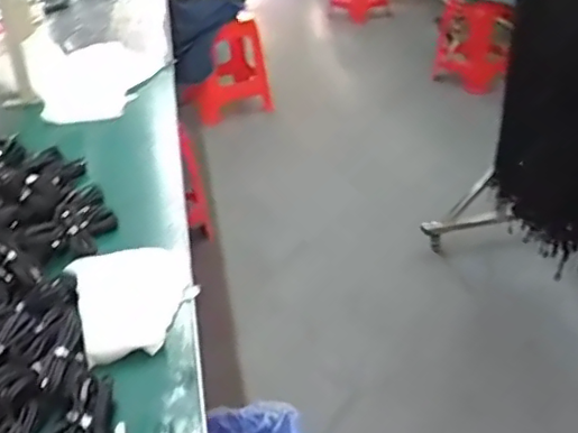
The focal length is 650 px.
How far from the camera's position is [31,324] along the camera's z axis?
0.739 metres

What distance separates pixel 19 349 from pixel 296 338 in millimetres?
1422

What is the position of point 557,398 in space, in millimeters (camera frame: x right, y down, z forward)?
(645, 439, 1601)

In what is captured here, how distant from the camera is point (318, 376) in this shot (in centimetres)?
198.7

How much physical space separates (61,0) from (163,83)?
102.9cm

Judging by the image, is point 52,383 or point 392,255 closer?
point 52,383

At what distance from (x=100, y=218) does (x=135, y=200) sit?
1.831 ft

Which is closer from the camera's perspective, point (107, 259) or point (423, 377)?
point (107, 259)

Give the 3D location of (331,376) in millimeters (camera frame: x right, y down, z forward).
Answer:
(127, 478, 1954)

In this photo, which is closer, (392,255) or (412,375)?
(412,375)

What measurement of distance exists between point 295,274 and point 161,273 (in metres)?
1.323

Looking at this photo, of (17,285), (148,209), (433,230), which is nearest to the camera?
(17,285)

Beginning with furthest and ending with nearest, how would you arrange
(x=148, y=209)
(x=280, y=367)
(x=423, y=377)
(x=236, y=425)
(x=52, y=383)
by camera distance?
(x=280, y=367) > (x=423, y=377) > (x=148, y=209) > (x=236, y=425) > (x=52, y=383)

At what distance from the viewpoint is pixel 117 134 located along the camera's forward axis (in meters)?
1.438

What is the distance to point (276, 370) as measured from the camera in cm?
204.2

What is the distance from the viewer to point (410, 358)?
6.148ft

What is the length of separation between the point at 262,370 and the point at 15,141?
120.8cm

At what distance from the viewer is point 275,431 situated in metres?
1.305

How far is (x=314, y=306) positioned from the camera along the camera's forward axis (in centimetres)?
208.5

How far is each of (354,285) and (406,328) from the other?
0.234 meters

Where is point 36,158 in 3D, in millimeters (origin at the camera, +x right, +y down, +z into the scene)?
(-457, -105, 1160)

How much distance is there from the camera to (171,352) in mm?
764

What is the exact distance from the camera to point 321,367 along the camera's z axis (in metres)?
1.984
